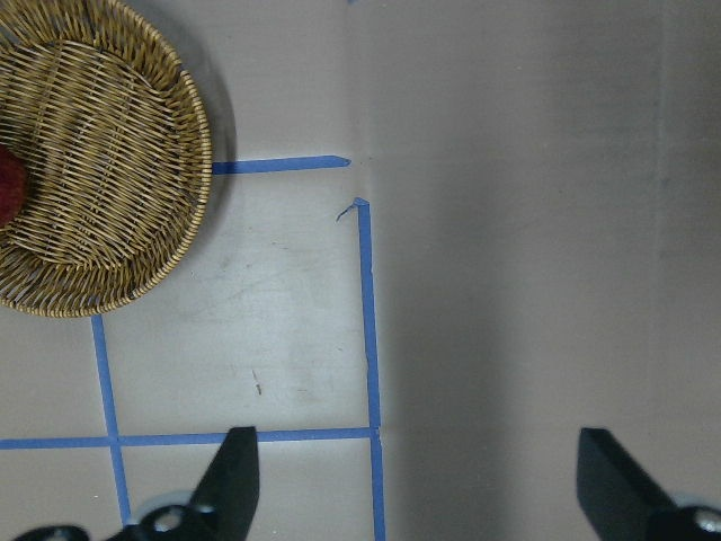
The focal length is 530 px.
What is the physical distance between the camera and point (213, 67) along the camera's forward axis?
16.13 inches

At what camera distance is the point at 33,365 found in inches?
18.16

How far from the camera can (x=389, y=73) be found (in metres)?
0.407

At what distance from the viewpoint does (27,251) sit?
17.11 inches

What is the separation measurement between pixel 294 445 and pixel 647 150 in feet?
1.258

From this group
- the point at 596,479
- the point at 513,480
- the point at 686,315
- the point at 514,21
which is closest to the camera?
the point at 596,479

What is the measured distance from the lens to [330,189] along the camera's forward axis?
0.427m

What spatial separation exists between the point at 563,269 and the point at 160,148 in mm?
341

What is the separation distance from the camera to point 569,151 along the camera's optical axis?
415mm

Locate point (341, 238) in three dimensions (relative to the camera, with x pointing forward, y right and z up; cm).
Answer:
(43.4, -2.3, 2.6)

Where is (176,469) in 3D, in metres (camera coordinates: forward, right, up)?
(0.477, -0.176, -0.181)

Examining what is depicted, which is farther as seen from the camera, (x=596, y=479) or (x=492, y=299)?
(x=492, y=299)

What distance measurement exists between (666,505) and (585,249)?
0.353 metres

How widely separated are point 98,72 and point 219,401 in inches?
11.24

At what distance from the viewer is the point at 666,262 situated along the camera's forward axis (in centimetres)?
43.0

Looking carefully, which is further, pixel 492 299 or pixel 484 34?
pixel 492 299

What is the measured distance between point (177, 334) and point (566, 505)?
377 mm

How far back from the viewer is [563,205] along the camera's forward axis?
16.66 inches

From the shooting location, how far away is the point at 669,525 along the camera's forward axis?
0.098 m

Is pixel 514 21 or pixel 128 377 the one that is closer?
pixel 514 21

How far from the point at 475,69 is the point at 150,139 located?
261 mm

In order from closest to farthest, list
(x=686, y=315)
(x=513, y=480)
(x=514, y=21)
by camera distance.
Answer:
(x=514, y=21) → (x=686, y=315) → (x=513, y=480)

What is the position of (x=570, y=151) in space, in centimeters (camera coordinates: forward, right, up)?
(41.5, 15.8, 9.4)
